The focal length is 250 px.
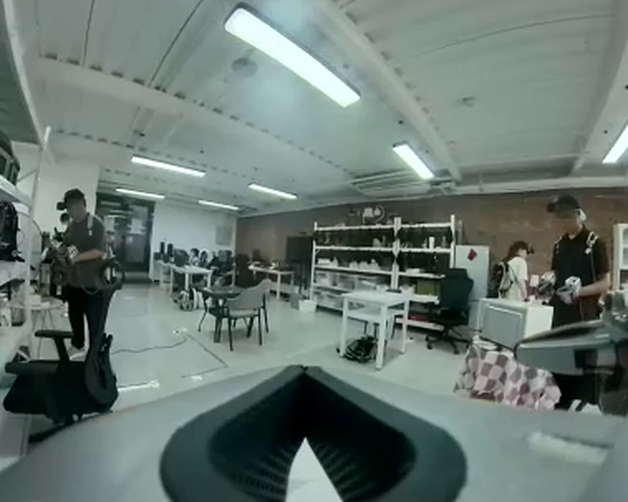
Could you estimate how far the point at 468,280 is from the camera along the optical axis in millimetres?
3452

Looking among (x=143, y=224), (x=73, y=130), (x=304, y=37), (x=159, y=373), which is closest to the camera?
(x=304, y=37)

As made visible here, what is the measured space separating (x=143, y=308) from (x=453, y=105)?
5.318m

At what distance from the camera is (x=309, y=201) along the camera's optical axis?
5.556m

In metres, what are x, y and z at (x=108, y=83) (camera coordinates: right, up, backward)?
(-2.031, 1.671, -1.738)

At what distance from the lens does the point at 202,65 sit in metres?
1.824

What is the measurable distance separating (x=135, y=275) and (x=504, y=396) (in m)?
6.052

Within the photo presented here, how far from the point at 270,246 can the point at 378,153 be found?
320.3cm

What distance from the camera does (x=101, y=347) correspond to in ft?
3.157

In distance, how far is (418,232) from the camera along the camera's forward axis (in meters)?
4.150

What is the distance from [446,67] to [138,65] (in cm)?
277.4

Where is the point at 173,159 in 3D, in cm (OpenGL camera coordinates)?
(-255.8, 166.3, -400.2)

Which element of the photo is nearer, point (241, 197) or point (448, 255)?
point (448, 255)

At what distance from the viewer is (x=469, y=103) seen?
215.0 centimetres

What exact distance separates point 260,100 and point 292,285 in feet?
13.661

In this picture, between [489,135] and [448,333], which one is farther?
[448,333]

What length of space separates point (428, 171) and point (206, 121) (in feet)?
9.757

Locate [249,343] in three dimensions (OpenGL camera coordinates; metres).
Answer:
(-0.808, -1.186, -3.020)

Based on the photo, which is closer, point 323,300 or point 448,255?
point 448,255

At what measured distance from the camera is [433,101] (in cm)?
223.6

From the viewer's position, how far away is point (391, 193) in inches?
185.73

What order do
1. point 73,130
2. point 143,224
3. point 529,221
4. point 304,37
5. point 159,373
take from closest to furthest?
point 304,37
point 159,373
point 73,130
point 529,221
point 143,224

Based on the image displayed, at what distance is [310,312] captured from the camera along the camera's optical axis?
16.420 ft
